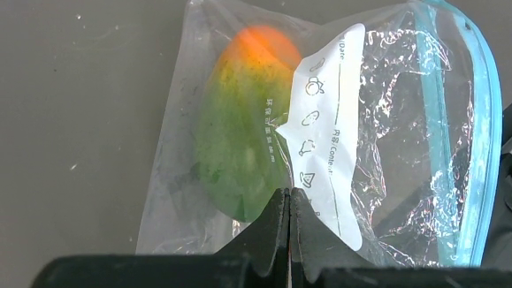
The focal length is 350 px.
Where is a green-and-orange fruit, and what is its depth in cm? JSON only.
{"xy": [243, 135], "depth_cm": 18.5}
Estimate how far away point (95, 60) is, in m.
0.208
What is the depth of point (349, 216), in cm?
15.5
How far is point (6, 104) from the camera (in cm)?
18.3
